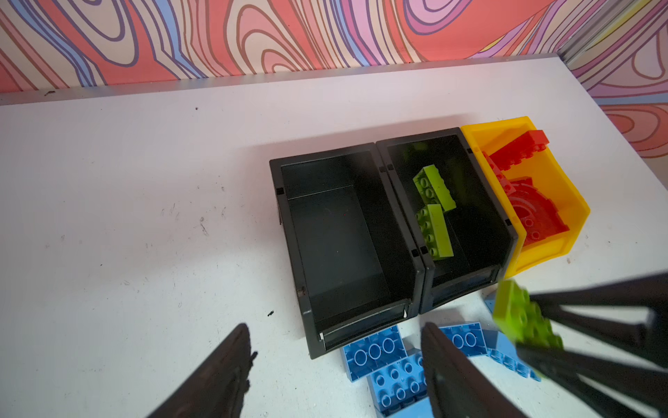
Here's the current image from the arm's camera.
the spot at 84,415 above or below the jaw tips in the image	Below
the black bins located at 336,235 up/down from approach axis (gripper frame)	7.9 cm down
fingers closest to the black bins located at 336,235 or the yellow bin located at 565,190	The black bins
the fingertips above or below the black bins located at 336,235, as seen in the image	Below
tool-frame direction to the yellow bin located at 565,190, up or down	Down
